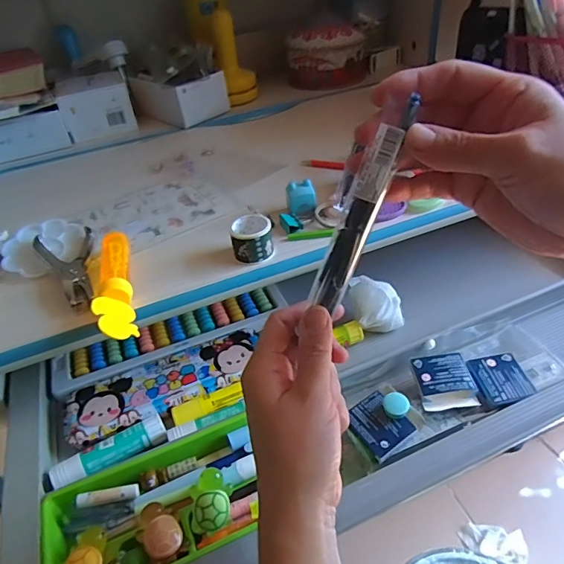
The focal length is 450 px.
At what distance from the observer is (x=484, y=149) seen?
223mm

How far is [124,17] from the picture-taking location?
81.8cm

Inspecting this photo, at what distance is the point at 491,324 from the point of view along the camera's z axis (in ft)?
1.54

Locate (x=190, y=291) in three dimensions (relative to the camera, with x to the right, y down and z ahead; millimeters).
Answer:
(-79, 8, 391)

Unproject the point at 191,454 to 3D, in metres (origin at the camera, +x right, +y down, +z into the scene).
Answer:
(-0.074, 0.141, 0.373)

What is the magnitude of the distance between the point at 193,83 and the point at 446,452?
1.937 ft

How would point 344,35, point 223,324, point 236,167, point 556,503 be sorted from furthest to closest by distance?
point 556,503 → point 344,35 → point 236,167 → point 223,324

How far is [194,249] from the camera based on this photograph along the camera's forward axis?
0.42m

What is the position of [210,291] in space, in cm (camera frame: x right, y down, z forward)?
(-6.3, 0.8, 39.8)

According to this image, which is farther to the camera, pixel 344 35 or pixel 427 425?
pixel 344 35

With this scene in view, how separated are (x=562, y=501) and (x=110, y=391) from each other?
2.812 feet

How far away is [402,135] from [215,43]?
0.60 m

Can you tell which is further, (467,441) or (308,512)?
(467,441)

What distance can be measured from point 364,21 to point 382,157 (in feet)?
2.48

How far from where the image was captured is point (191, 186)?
532 mm

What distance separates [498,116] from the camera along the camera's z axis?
0.772ft

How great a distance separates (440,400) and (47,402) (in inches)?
14.65

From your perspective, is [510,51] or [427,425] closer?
[427,425]

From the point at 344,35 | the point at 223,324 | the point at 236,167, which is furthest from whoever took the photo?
the point at 344,35

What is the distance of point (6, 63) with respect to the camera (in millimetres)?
724

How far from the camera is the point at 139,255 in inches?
16.27

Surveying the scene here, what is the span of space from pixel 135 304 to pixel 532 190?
290mm

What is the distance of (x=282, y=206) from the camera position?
46.9 cm
